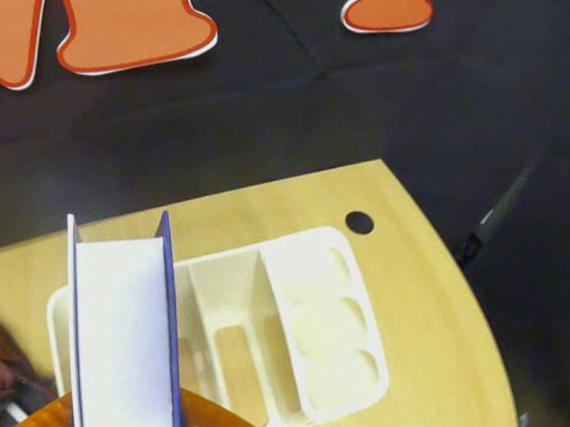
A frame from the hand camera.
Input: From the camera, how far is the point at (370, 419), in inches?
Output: 18.9 in
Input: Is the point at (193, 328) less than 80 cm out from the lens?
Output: yes
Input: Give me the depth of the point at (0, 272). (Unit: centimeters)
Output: 56.1 cm
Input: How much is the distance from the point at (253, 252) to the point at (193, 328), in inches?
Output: 6.7 in
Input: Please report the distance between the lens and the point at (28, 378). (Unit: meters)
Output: 0.396 m
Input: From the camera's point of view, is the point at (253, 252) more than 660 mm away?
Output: no
